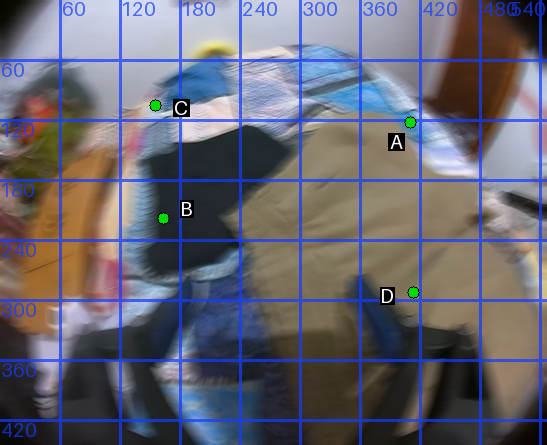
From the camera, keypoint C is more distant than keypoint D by 33.0 cm.
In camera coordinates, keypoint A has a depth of 39.0 cm.
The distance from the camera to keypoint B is 28.4 cm.
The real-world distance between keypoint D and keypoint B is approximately 31.6 cm.
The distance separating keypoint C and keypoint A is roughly 66.7 cm.
